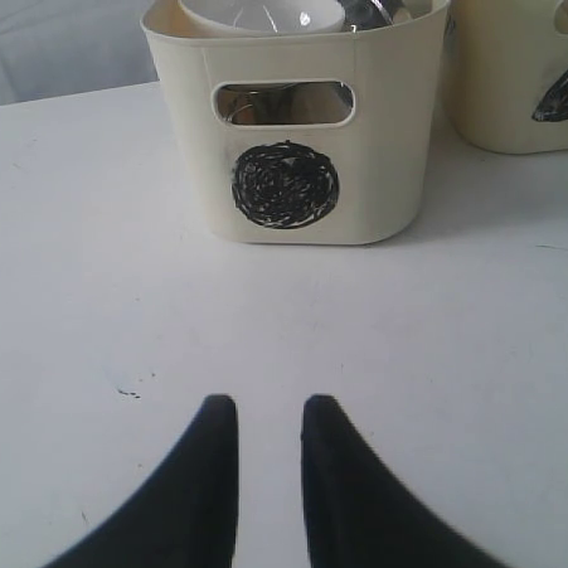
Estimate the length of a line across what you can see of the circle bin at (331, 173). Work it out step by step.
Real span ≈ 15.9 cm
Edges: (173, 122), (431, 122)
Span in the image = 431 - 173 = 258 px
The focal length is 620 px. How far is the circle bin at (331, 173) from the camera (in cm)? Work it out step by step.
Distance from the camera = focal length · real span / span in the image = 620 · 15.9 / 258 = 38.2 cm
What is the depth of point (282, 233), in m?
0.432
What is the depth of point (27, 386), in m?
0.366
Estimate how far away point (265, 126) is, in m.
0.368
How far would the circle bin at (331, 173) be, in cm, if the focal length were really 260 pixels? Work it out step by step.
Distance from the camera = focal length · real span / span in the image = 260 · 15.9 / 258 = 16.0 cm
